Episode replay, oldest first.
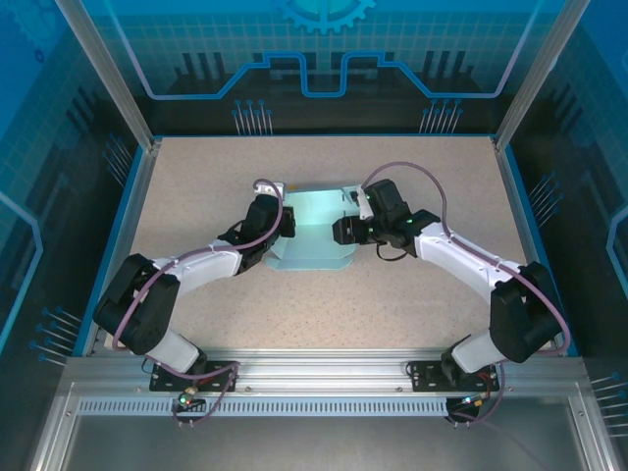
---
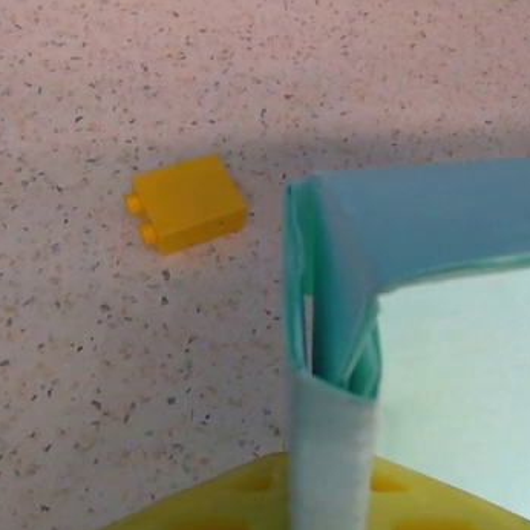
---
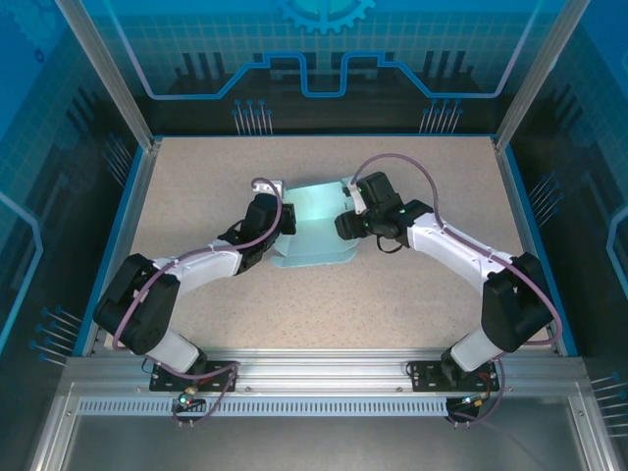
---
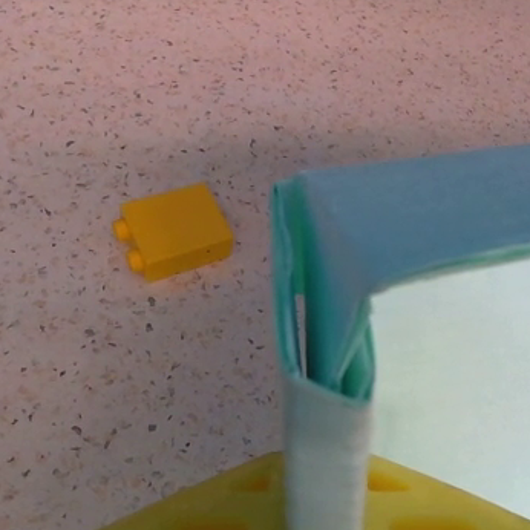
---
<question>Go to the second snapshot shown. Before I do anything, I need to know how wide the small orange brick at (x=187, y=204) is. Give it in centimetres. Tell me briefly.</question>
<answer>About 4.2 centimeters, judging by the image.</answer>
